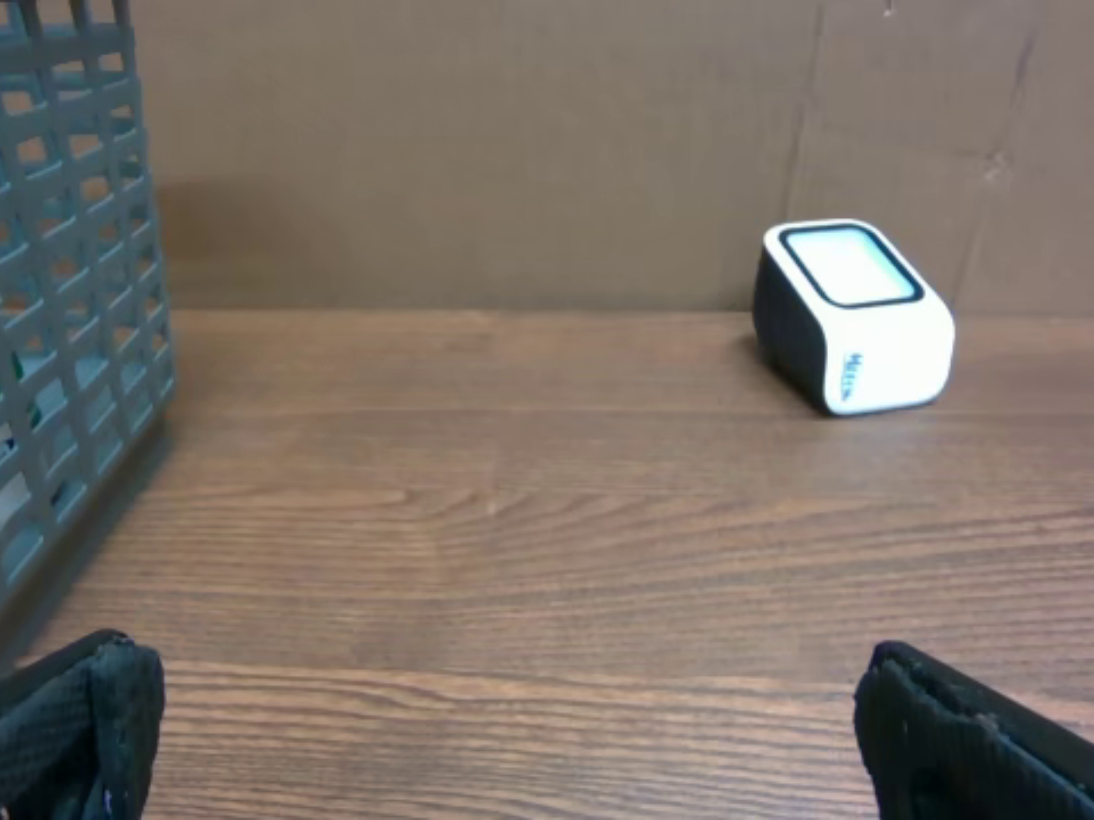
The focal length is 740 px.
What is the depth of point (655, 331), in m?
0.581
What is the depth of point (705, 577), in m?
0.345
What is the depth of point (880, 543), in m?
0.361
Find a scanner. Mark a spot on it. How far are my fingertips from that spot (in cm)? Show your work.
Where the fingertips would meet: pixel (493, 673), depth ≈ 9.5 cm
Scanner: pixel (855, 317), depth ≈ 44.5 cm
Ahead = object depth − fingertip depth = 44.5 − 9.5 = 35.0 cm
Right of the fingertips ≈ 21.5 cm
Down from the fingertips ≈ -9.1 cm
Distance = √(ahead² + right² + down²) = √(35.0² + 21.5² + (-9.1)²) = 42.1 cm
